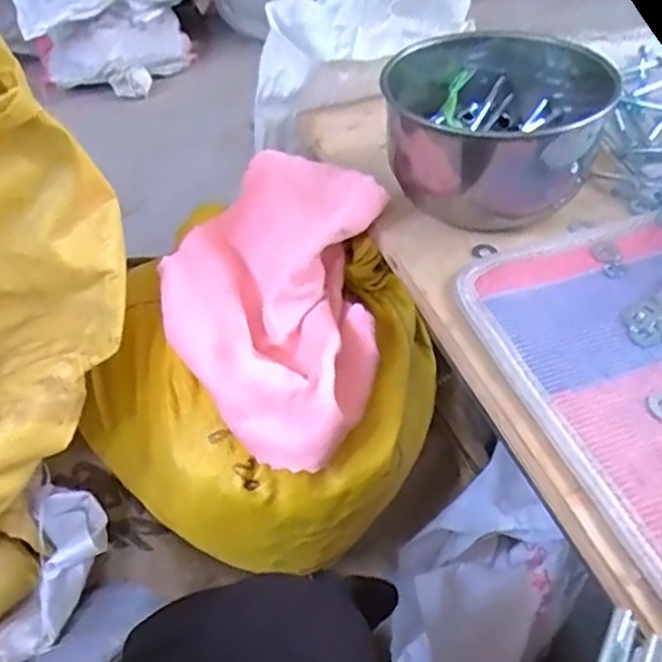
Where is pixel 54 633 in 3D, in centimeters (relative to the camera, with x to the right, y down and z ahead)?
(-21.4, 23.3, 51.8)

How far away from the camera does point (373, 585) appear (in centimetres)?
45.7

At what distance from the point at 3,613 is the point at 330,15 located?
0.603m

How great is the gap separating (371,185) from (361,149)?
0.158m

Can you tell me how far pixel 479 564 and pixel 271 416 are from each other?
0.928 ft

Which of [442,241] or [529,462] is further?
[442,241]

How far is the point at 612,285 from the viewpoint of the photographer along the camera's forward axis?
45.5cm

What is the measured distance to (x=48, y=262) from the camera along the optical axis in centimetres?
46.1

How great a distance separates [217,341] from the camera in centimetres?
48.9

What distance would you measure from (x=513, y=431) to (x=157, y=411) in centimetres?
26.1

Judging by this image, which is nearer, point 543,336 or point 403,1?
point 543,336

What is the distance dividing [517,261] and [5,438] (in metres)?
0.354

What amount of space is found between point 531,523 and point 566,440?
0.162 metres

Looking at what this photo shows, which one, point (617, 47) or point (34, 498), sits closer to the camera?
point (34, 498)

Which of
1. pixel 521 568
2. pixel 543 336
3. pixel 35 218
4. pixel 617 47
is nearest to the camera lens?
pixel 543 336

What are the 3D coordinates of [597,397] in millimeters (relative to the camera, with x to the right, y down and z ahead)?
(155, 39, 391)

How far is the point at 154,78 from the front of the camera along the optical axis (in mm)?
2259

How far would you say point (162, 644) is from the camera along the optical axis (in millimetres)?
322

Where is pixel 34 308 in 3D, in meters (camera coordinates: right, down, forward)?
(-0.216, -0.016, 0.487)

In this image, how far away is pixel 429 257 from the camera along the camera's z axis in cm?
49.3

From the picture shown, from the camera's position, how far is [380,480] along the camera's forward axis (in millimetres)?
488

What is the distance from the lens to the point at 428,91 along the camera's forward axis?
1.932 feet

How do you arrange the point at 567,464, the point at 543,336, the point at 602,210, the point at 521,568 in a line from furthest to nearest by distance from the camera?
the point at 521,568
the point at 602,210
the point at 543,336
the point at 567,464
